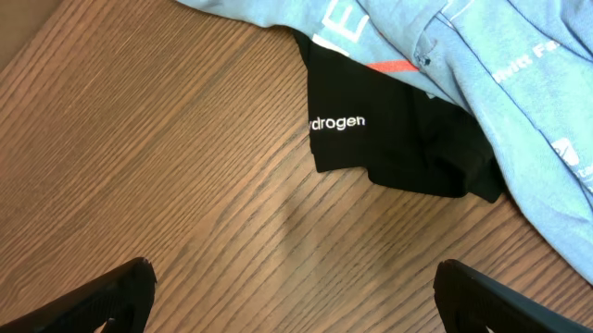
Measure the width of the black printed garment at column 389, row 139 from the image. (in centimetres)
7.0 cm
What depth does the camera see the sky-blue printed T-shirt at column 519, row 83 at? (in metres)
0.187 m
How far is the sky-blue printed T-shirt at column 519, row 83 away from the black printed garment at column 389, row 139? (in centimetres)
8.5 cm
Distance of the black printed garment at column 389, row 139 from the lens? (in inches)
8.5 in
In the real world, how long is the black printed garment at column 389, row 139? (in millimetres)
149 mm
